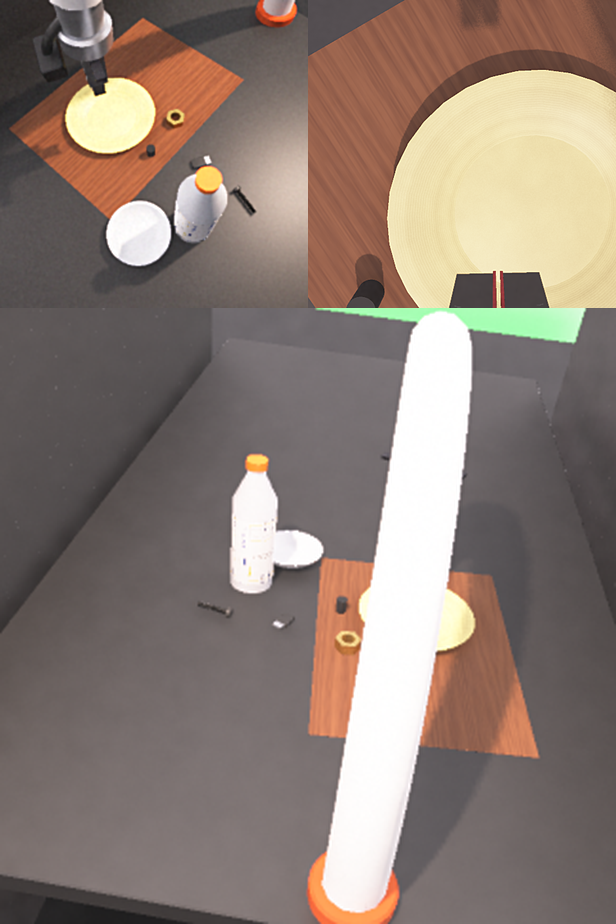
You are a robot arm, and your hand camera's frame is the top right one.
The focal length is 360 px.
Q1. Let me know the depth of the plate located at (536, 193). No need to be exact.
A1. 9 inches

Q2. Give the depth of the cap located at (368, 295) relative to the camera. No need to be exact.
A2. 8 inches

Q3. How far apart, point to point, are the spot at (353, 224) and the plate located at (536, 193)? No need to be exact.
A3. 5 inches

